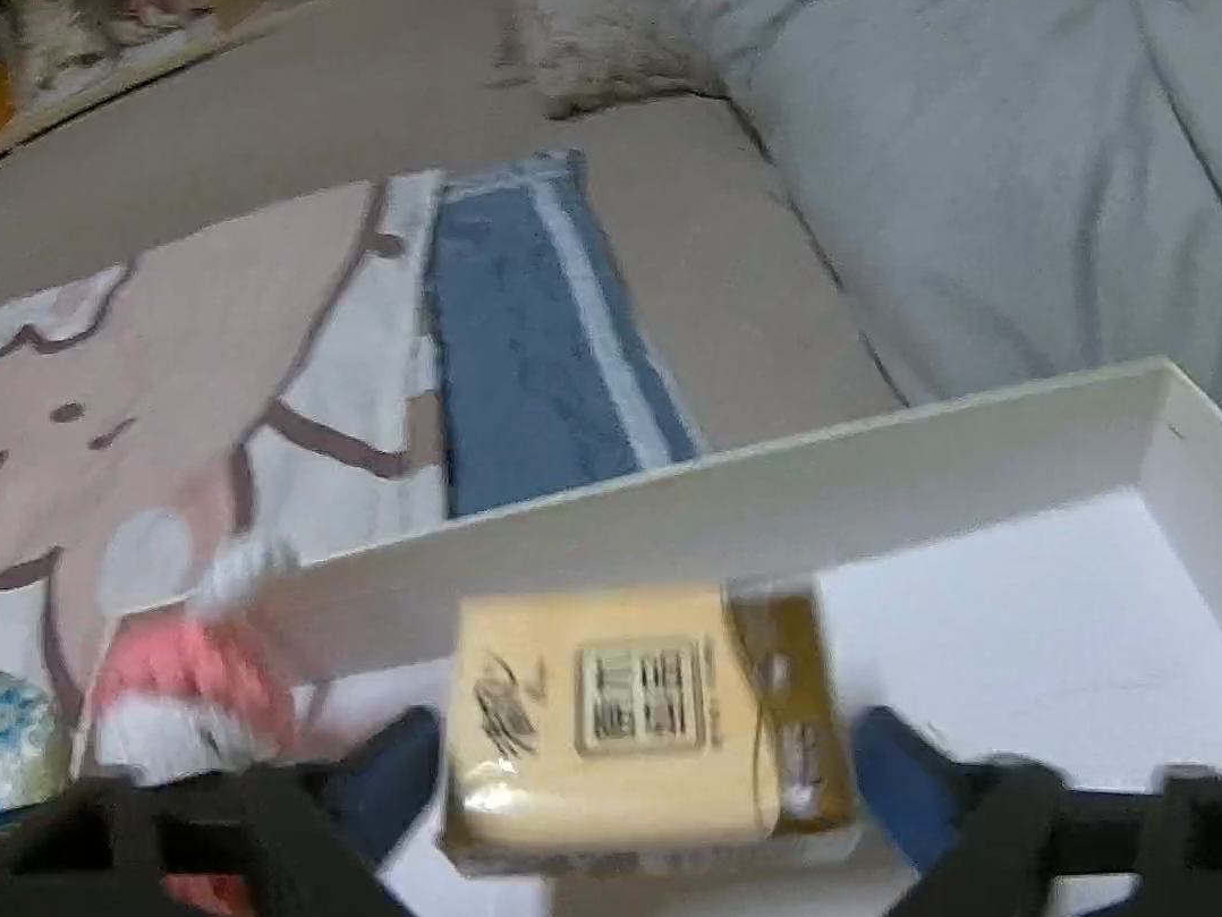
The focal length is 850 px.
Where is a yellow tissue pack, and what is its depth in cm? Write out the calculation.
Position in the image: (635, 729)
Endpoints: (449, 741), (835, 721)
Span in the image = sqrt((835 - 449)^2 + (741 - 721)^2) = 387 px
True span: about 5.8 cm
Distance from the camera = focal length * true span / span in the image = 850 * 5.8 / 387 = 12.7 cm
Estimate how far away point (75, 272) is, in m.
0.488
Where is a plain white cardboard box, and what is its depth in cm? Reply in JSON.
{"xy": [1076, 576], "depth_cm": 22.4}
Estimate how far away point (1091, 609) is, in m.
0.216
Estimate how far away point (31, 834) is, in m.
0.065
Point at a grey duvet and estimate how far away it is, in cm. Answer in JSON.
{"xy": [1101, 54], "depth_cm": 26.2}
